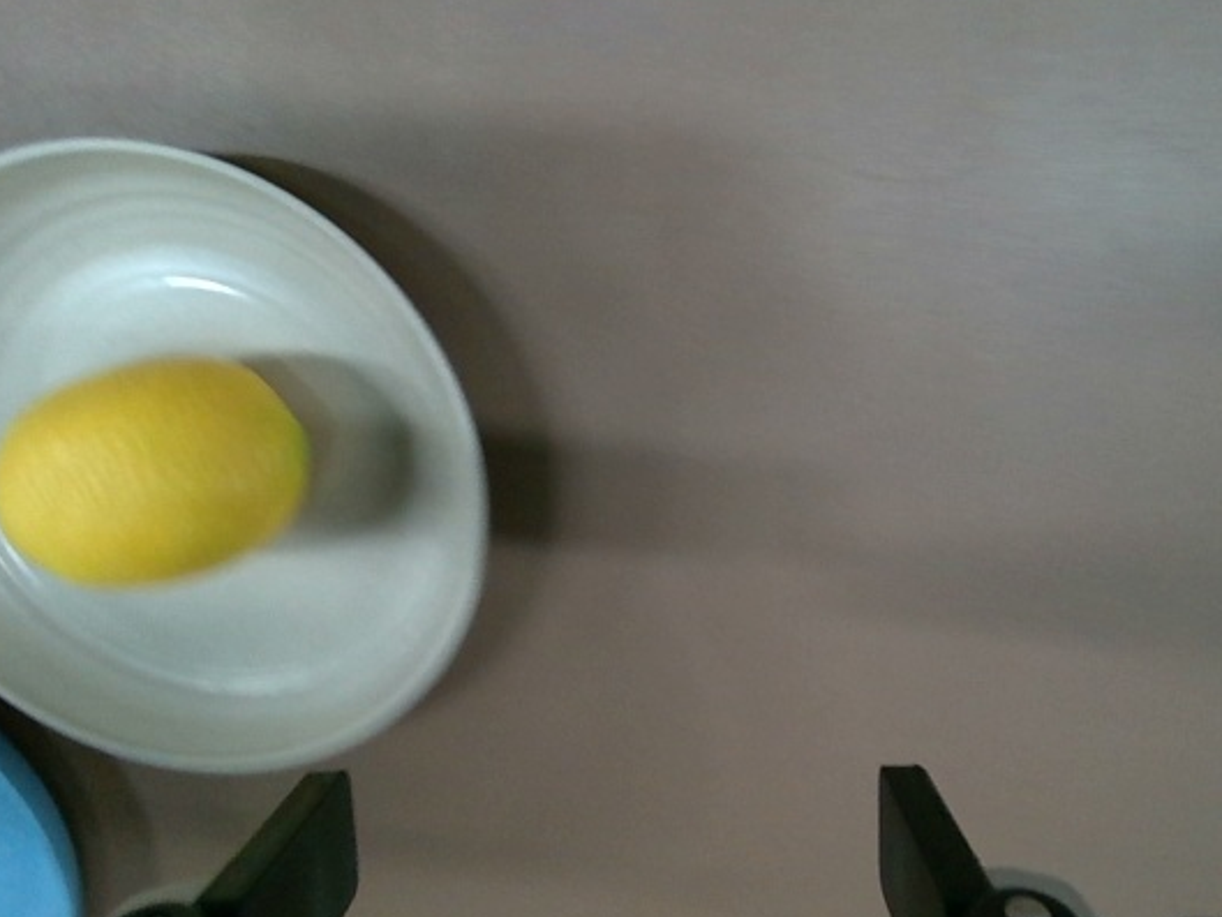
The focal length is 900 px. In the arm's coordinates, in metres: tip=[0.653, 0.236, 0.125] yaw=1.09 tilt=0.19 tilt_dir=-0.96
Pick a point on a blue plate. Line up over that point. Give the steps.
Blue plate: at (8, 883)
Spot straight below the gripper: (675, 525)
Error right in the image ≈ -0.258 m
Error up in the image ≈ -0.148 m
Image right, in the arm's axes = (cos(yaw), sin(yaw)) = (cos(1.09), sin(1.09)) = (0.462, 0.887)
Image up, in the arm's axes = (-sin(yaw), cos(yaw)) = (-0.887, 0.462)
Move = error right * image right + error up * image up = -0.258 * (0.462, 0.887) + (-0.148) * (-0.887, 0.462) = (0.012, -0.297) m
New position = tip + move = (0.653, 0.236) + (0.012, -0.297) = (0.665, -0.061) m
Length of the move = sqrt(0.012^2 + (-0.297)^2) = 0.297 m
Lined up before the move (within 0.02 m)? 0.297 >= 0.02, so no
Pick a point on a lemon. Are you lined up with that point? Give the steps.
Lemon: at (160, 467)
Spot straight below the gripper: (675, 525)
Error right in the image ≈ -0.126 m
Error up in the image ≈ 0.037 m
Image right, in the arm's axes = (cos(yaw), sin(yaw)) = (cos(1.09), sin(1.09)) = (0.462, 0.887)
Image up, in the arm's axes = (-sin(yaw), cos(yaw)) = (-0.887, 0.462)
Move = error right * image right + error up * image up = -0.126 * (0.462, 0.887) + 0.037 * (-0.887, 0.462) = (-0.091, -0.095) m
New position = tip + move = (0.653, 0.236) + (-0.091, -0.095) = (0.562, 0.141) m
Length of the move = sqrt((-0.091)^2 + (-0.095)^2) = 0.132 m
Lined up (within 0.02 m)? 0.132 >= 0.02, so no
